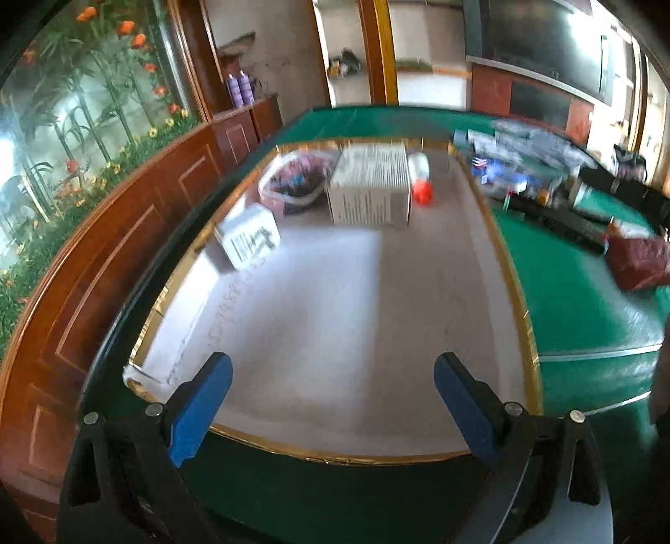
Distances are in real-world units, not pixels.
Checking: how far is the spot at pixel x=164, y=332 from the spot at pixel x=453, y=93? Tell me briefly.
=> Close to 69.9 in.
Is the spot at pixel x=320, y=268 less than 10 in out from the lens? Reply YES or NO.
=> YES
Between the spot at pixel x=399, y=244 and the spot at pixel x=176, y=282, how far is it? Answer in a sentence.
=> They're about 7.0 in apart.
